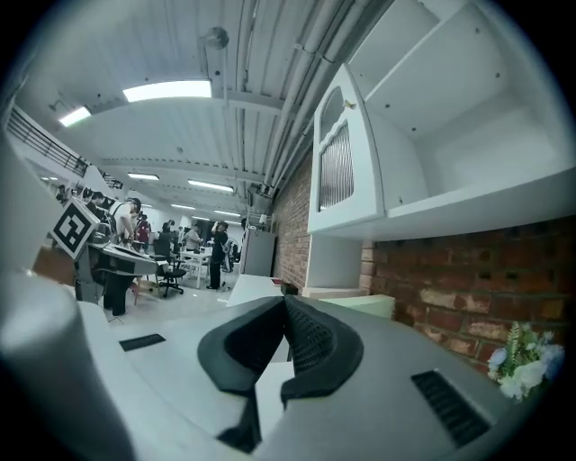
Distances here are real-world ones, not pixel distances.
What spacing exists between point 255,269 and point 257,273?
8.2 cm

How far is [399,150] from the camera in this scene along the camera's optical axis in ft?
0.829

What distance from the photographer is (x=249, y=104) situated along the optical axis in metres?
1.191

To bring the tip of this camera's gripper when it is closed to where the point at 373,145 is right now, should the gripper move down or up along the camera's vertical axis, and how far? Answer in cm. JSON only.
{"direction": "up", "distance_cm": 21.9}

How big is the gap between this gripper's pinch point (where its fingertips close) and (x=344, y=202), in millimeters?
257

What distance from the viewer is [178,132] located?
174.2cm

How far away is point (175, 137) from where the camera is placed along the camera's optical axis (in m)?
1.840

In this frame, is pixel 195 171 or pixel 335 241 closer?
pixel 335 241

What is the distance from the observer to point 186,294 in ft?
7.196

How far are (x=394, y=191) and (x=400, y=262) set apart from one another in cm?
33.1

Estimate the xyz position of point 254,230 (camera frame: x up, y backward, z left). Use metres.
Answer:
(-0.053, -2.425, 0.579)

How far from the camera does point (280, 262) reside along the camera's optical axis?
2.100 metres

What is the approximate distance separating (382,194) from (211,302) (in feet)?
9.596

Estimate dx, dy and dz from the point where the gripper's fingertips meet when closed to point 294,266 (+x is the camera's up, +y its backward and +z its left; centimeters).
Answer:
(-36.5, -135.7, -10.0)

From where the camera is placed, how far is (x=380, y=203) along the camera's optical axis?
20.0 cm

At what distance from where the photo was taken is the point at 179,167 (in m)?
2.654

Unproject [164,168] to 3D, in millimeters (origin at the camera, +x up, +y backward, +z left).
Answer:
(1473, -2560, 3033)

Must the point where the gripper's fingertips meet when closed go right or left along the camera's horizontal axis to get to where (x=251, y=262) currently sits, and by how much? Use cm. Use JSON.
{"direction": "left", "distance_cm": 60.8}

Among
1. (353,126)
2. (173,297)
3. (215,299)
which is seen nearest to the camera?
(353,126)

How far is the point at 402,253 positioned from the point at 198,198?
183.47 inches

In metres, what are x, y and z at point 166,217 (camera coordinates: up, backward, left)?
(0.352, -3.689, 3.972)

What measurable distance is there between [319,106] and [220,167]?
304.7cm

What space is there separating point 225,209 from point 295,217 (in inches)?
116.78

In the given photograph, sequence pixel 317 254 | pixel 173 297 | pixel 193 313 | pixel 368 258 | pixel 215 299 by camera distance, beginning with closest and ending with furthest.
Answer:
pixel 317 254 → pixel 368 258 → pixel 193 313 → pixel 173 297 → pixel 215 299

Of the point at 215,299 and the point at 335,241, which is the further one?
the point at 215,299

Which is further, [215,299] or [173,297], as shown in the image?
[215,299]

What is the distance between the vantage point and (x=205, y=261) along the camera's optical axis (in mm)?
3391
